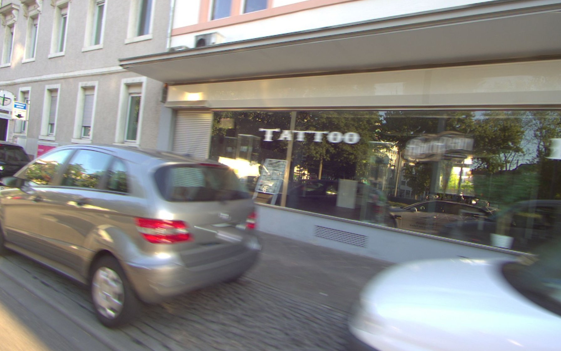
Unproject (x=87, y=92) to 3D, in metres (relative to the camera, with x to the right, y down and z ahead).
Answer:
(-7.58, -3.14, 12.31)

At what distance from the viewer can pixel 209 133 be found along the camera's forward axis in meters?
8.46

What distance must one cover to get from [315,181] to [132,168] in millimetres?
10735

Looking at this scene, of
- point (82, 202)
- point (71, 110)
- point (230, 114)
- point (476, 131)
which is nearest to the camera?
point (82, 202)

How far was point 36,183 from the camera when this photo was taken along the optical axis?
3768 mm

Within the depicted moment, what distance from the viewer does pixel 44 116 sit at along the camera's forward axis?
45.5ft

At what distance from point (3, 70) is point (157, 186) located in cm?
2034

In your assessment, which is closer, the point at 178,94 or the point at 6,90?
the point at 178,94

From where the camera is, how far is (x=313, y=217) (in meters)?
6.66

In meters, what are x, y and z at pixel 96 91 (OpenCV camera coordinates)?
(-6.92, -3.02, 11.70)

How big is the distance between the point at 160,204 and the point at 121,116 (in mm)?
9545

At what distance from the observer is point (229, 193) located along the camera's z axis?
338 cm

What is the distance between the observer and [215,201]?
133 inches

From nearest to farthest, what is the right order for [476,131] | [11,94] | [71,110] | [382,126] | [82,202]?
[82,202], [476,131], [382,126], [71,110], [11,94]

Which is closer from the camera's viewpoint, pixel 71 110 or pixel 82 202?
pixel 82 202

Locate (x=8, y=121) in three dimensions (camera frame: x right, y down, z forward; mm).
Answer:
(-13770, -2597, 15774)

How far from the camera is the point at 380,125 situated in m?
11.3

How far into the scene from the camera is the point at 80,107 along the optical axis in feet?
40.5

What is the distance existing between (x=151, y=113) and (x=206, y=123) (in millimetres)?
2331

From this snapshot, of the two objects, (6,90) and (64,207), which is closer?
(64,207)

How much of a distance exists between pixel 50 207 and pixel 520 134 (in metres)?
11.7

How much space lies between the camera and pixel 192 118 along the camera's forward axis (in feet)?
29.6

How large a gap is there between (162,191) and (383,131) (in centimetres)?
1123
